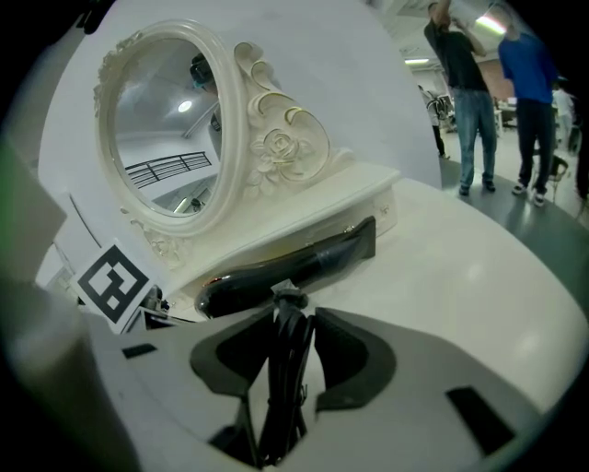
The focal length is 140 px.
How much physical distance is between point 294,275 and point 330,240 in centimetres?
5.7

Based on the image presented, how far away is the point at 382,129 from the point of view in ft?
0.763

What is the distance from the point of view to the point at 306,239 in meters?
0.206

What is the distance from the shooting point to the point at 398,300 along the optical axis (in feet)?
0.415

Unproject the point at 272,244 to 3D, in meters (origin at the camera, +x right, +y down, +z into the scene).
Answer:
(-0.036, 0.012, 0.217)

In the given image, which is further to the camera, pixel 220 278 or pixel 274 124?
pixel 274 124

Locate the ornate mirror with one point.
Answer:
(166, 128)

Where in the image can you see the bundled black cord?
(282, 388)

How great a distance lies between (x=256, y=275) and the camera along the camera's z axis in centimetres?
15.8

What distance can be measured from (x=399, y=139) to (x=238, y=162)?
14.45 inches

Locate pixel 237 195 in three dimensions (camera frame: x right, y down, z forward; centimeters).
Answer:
(-12.8, -9.0, 28.7)

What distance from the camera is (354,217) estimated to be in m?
0.181

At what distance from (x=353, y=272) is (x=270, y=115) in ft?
0.981

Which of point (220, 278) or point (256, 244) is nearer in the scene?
point (220, 278)

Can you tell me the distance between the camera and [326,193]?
209 mm

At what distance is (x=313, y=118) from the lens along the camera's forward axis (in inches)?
7.90

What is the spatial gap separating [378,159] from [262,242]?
11.84 inches

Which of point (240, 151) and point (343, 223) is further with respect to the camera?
point (240, 151)

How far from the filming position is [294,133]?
0.215 m
